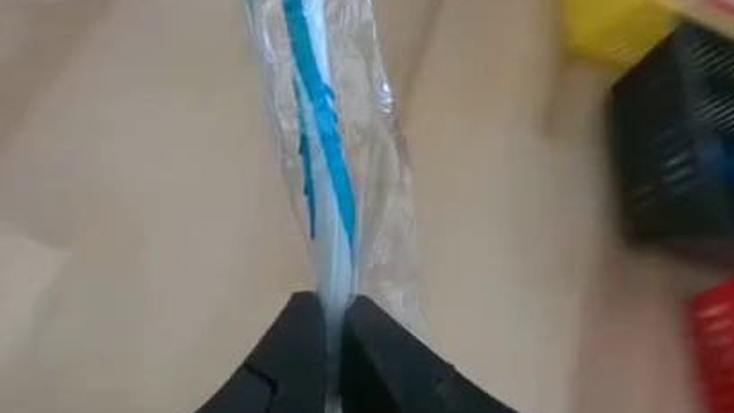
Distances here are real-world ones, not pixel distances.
1. dist the spot at pixel (675, 176) to the spot at pixel (422, 130)? No need to be exact. Answer in a sentence.
I'd say 123 millimetres.
2. dist the spot at pixel (22, 379) to the spot at pixel (171, 43)? No need to be exact. Answer in a sentence.
I'd say 122 millimetres.
3. dist the spot at pixel (512, 237) to the spot at pixel (108, 331)? No need to be exact. Answer in a sentence.
I'd say 168 millimetres.
4. which is nearer, the spot at pixel (22, 379) or the spot at pixel (171, 43)
Answer in a sentence.
The spot at pixel (22, 379) is the nearer one.
5. How much more distant than the spot at pixel (108, 331) is the spot at pixel (422, 130)? No need to be exact. Tell me briefly.
89 millimetres behind.
6. Say the depth of the spot at pixel (171, 40). No need to be exact. Answer in a sentence.
That's 202 millimetres.
7. Say the depth of the spot at pixel (675, 176). No need to be exact. Answer in a sentence.
I'd say 286 millimetres.
